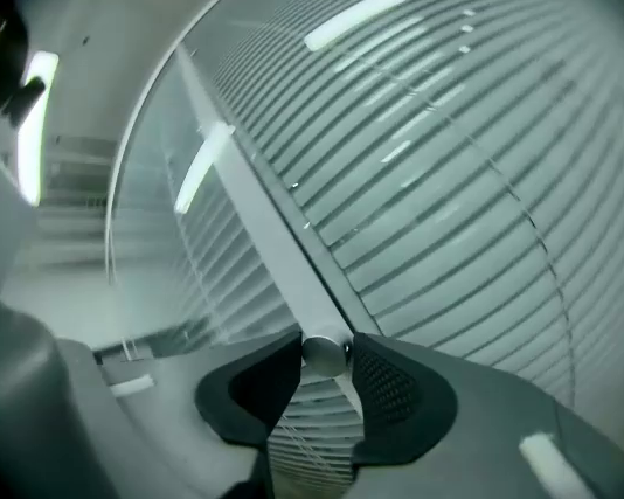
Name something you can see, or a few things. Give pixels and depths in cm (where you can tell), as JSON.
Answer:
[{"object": "small round silver knob", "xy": [323, 360], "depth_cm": 9.7}, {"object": "grey frame post", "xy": [269, 237]}, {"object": "pale horizontal-slat window blinds", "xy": [459, 179]}]

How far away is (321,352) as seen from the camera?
9.7 centimetres

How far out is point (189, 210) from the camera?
22.5 cm

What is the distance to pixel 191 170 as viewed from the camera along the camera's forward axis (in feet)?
0.726

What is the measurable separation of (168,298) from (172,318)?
0.130ft

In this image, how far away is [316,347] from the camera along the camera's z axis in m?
0.098

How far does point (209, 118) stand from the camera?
0.178m

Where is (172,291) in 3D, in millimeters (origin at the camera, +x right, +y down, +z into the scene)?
(-251, 73, 272)

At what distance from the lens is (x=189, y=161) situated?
0.222m

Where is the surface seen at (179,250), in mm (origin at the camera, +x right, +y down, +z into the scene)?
(-208, 1, 247)

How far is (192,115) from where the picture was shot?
22.4 centimetres

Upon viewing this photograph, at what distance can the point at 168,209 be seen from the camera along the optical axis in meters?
0.262
